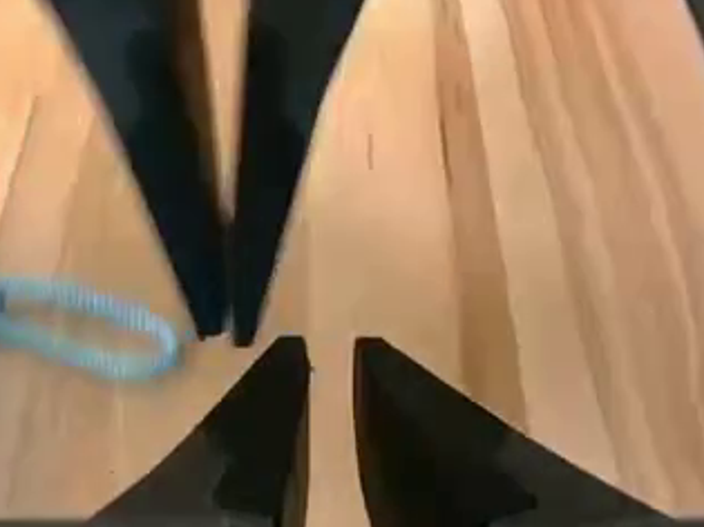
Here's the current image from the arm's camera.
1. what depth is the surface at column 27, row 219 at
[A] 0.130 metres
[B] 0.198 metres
B
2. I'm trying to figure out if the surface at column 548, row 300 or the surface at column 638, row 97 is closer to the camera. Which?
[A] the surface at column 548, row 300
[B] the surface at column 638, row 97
A
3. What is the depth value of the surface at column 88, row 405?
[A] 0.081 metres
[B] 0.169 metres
B
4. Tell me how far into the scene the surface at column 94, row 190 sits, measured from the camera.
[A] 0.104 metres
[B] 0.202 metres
B
